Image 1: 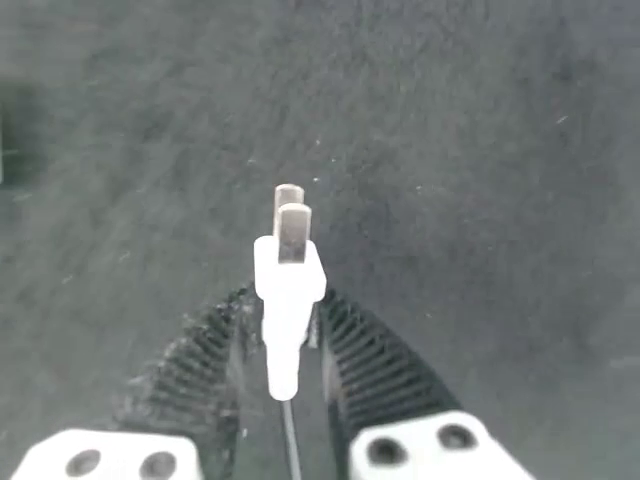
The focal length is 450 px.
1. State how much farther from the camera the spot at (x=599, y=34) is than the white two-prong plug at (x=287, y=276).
32mm
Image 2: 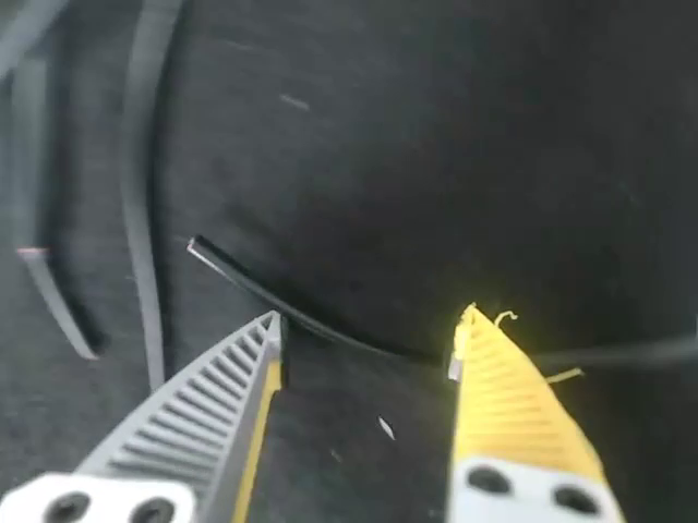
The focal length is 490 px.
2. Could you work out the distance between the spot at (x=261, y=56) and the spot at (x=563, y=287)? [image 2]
105mm
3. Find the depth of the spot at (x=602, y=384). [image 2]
148mm
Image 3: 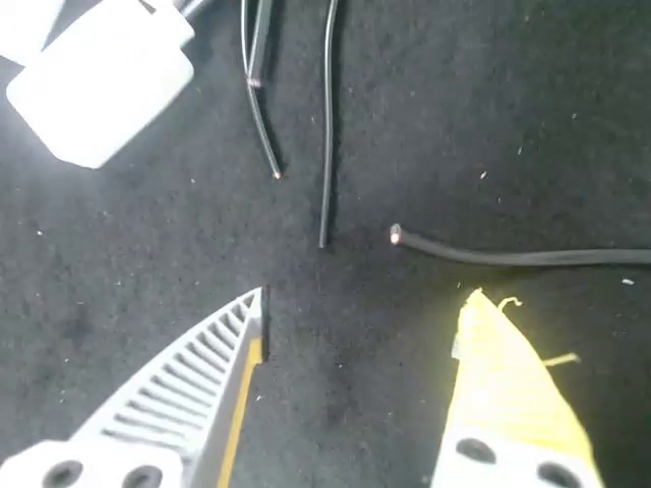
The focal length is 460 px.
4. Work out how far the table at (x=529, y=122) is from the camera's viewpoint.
148mm
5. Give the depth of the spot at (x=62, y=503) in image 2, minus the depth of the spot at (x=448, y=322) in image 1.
-97mm
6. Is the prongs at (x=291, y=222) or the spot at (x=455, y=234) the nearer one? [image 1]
the prongs at (x=291, y=222)
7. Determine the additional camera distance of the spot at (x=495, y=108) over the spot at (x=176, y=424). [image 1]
67mm
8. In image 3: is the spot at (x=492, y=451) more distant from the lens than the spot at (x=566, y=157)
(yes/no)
no
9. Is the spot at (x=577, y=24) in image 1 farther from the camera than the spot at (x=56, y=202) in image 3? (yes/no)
no
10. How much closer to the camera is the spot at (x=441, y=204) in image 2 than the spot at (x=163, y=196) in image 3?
23mm
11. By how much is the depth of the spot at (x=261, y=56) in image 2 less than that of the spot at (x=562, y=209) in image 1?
33mm
